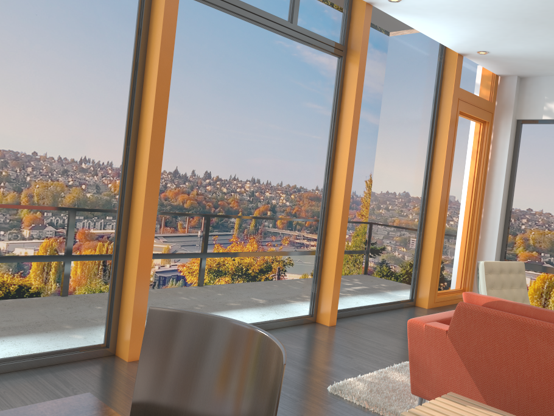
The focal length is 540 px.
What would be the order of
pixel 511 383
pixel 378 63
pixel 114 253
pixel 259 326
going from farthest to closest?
pixel 378 63 > pixel 259 326 > pixel 114 253 > pixel 511 383

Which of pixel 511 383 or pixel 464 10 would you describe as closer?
pixel 511 383

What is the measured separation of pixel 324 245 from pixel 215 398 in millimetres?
4086

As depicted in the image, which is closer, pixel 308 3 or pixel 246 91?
pixel 246 91

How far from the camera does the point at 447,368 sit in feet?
9.76

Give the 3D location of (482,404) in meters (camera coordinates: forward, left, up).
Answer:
(2.66, -1.00, -0.96)

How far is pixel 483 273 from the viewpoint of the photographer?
4.92 meters

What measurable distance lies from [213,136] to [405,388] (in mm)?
2324

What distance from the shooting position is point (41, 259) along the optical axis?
337cm

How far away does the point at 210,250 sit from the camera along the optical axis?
4.36 metres

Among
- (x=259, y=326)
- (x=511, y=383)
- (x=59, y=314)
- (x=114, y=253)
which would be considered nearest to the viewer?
(x=511, y=383)

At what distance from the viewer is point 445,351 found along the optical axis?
2967 mm

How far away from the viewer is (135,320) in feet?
12.1

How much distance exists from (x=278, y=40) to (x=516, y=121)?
14.4 ft

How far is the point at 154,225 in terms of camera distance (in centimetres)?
372

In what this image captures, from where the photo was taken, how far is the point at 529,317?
2699mm

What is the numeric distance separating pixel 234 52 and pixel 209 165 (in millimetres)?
933

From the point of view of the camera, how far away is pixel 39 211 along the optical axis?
10.9 ft

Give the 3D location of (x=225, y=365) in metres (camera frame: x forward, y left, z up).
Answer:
(1.32, 0.13, -0.39)

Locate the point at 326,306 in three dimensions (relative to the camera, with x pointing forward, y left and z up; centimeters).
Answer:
(532, -49, -97)

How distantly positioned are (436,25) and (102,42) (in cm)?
361

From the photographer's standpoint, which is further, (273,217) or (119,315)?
(273,217)

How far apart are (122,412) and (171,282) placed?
1.31 m
